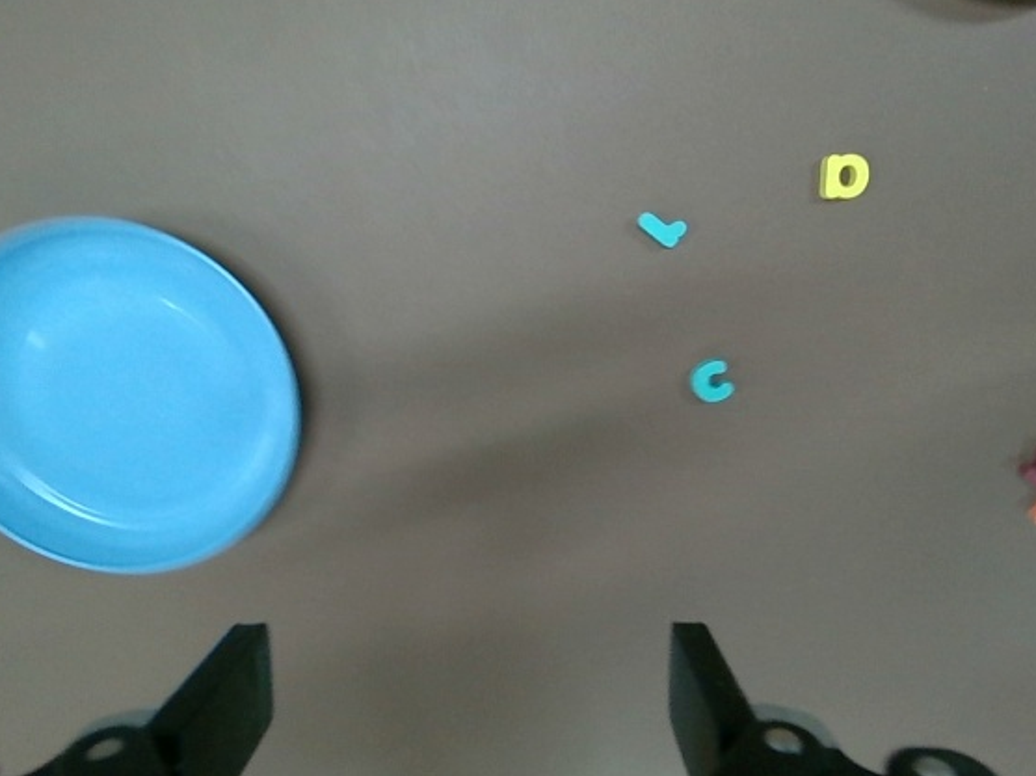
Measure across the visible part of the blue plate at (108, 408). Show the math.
Physical size ≈ 19.8 cm
Edges: (107, 220), (107, 570)
Size in the image = 570 - 220 = 350 px
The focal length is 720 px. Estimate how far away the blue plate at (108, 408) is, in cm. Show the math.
Distance from the camera = focal length · physical size / size in the image = 720 · 19.8 / 350 = 40.7 cm
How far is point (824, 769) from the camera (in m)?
0.10
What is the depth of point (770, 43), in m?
0.39
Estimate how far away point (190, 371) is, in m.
0.41
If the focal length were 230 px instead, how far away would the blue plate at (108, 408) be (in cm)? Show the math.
Distance from the camera = focal length · physical size / size in the image = 230 · 19.8 / 350 = 13.0 cm
